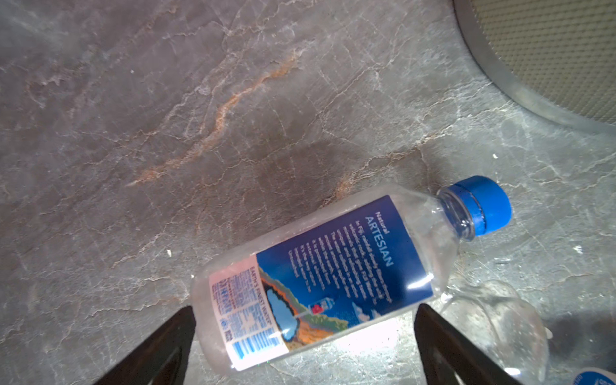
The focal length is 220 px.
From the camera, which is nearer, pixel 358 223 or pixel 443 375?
pixel 443 375

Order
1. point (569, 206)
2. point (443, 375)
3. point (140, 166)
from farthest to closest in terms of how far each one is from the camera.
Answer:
1. point (140, 166)
2. point (569, 206)
3. point (443, 375)

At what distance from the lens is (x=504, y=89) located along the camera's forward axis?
0.507 feet

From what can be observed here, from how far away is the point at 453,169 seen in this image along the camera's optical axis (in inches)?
6.44

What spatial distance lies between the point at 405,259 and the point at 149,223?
0.664 feet

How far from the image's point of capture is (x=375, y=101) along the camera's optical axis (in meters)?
0.168

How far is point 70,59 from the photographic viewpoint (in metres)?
0.197

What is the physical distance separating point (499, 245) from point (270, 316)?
0.539 feet

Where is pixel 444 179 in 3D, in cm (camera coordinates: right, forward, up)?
(9.9, 16.4, 0.9)

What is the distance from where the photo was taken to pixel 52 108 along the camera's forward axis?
0.200 metres

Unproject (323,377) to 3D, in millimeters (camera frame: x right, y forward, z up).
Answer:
(12, 178, -137)

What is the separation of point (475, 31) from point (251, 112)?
0.541 ft

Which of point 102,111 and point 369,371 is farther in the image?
point 102,111

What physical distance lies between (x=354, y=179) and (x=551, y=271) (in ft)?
0.483

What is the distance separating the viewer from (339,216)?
114mm

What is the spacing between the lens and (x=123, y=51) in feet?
0.626

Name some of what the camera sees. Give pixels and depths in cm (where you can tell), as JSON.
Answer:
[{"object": "grey stone-pattern table", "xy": [161, 131], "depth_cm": 18.8}, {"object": "blue-capped bottle", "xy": [325, 279], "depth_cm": 10.8}, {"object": "crumpled clear bottle", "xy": [494, 316]}]

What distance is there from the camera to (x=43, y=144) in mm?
202
